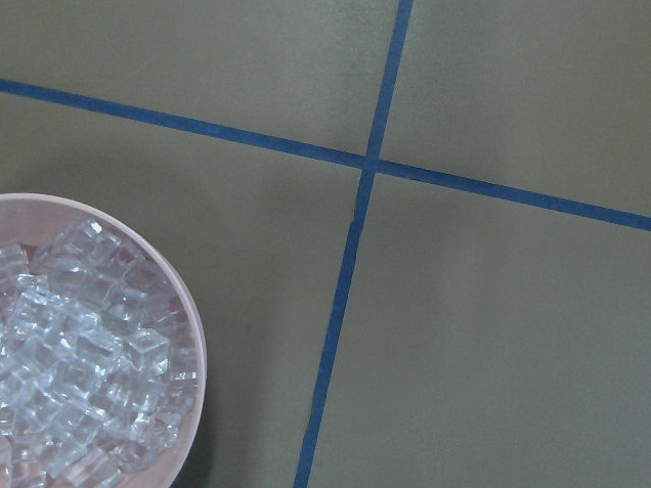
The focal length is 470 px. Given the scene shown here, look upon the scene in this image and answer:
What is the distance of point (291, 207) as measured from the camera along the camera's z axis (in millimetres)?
356

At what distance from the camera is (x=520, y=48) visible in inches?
14.16

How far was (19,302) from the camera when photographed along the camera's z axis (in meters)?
0.30

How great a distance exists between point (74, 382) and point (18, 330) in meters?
0.05

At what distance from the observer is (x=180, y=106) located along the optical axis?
358mm

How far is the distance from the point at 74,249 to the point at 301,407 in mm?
192

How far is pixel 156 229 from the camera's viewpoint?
0.36 metres

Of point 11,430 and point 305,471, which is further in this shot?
point 305,471

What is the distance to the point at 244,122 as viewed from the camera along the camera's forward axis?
35.8 centimetres

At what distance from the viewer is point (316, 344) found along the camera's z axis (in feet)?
1.16

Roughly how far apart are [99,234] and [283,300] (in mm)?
133

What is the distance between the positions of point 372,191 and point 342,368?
0.441ft

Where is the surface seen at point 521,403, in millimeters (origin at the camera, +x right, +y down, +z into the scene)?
(146, 119, 353)

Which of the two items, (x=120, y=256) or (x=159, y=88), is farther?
(x=159, y=88)

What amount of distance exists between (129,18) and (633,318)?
17.49 inches

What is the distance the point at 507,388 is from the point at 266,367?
180 millimetres

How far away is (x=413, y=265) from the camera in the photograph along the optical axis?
355 millimetres

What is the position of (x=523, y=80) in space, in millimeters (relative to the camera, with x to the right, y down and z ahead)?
(151, -125, 359)

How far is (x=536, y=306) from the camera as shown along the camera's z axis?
354 millimetres

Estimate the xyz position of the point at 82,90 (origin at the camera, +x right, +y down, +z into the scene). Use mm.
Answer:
(-185, -117, 359)
